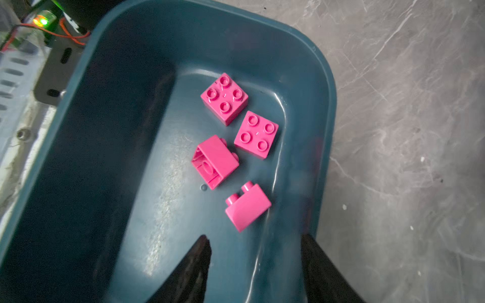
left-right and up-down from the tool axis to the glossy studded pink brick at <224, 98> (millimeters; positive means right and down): (-24, -54)
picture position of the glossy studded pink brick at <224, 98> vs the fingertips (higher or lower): higher
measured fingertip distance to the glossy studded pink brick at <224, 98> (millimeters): 114
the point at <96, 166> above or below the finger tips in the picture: above
